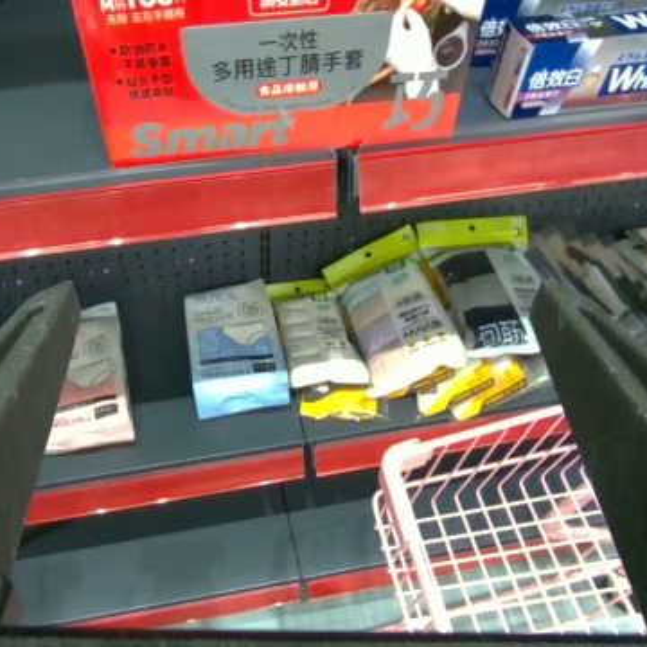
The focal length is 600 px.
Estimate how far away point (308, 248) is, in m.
0.836
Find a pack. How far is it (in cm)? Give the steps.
Pixel: (241, 383)
Edges: (190, 357), (278, 340)
Size in the image = sqrt((278 - 190)**2 + (357 - 340)**2) = 90 px
Physical size ~ 11.3 cm
Distance from the camera = focal length * physical size / size in the image = 600 * 11.3 / 90 = 75.3 cm
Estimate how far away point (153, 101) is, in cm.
35.1
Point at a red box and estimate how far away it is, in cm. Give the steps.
Pixel: (232, 78)
Edges: (92, 82), (464, 82)
Size in the image = 464 - 92 = 372 px
Physical size ~ 22.5 cm
Distance from the camera = focal length * physical size / size in the image = 600 * 22.5 / 372 = 36.3 cm
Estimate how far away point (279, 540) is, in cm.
103.6
